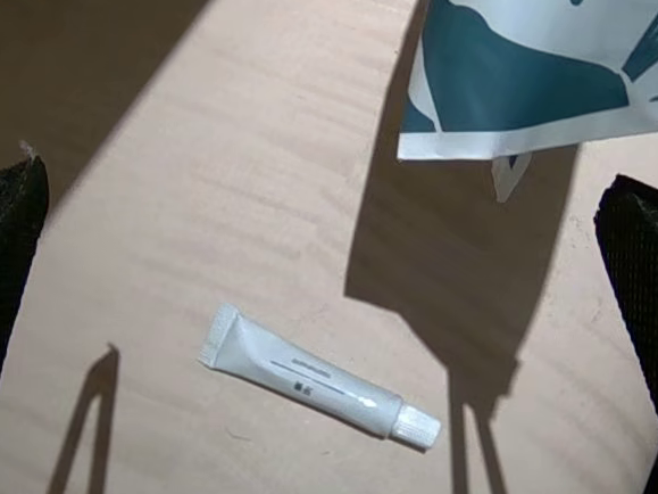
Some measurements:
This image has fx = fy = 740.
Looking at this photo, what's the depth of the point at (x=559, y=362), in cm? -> Roughly 23.7cm from the viewpoint.
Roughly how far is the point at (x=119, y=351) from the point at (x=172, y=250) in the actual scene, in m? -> That's roughly 0.036m.
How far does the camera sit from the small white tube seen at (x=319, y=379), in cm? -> Estimated at 21.7cm.
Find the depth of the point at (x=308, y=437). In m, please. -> Its depth is about 0.222m.
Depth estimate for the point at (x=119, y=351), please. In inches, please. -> The camera is 8.8in from the point at (x=119, y=351).
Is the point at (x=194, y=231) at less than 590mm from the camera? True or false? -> true
